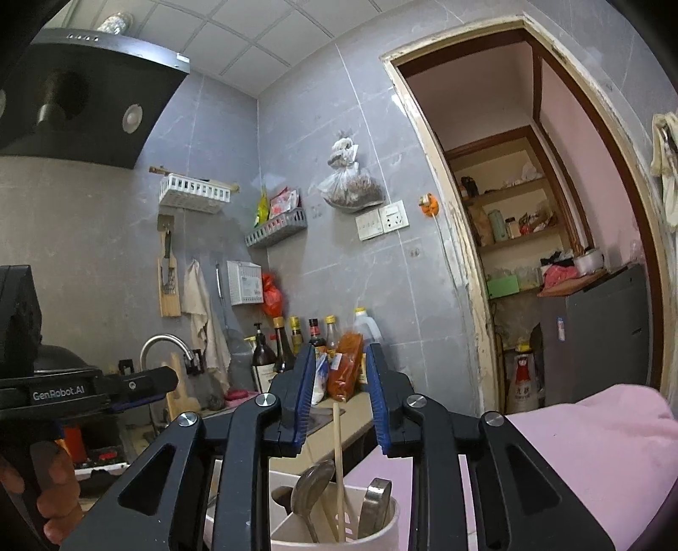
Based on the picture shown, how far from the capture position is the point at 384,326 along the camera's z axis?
0.79 metres

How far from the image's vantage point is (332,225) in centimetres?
90.6

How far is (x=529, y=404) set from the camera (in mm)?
1153

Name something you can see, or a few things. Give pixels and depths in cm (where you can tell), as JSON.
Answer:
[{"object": "wooden stick", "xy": [338, 458]}, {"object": "metal spoon", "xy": [309, 488], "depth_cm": 12.0}, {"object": "doorway", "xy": [530, 212], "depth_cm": 153.1}]

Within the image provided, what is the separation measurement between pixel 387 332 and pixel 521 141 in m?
1.94

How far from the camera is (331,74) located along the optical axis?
92.4cm

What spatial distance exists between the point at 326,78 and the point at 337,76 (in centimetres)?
6.6

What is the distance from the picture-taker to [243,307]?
36.71 inches

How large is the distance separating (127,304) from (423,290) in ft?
2.88

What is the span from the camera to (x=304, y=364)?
4.21 inches

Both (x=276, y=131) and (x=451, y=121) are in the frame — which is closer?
(x=276, y=131)

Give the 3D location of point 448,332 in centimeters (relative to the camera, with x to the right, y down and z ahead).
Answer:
(31.5, 14.0, 67.8)

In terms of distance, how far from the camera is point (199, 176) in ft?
2.87

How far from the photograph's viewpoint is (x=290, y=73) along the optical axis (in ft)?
3.54

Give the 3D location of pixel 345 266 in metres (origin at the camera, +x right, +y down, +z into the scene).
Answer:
(0.029, -0.056, 0.875)

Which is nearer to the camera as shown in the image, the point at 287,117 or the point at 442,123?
the point at 287,117

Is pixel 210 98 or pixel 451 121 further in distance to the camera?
pixel 451 121

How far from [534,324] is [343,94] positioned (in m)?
1.88
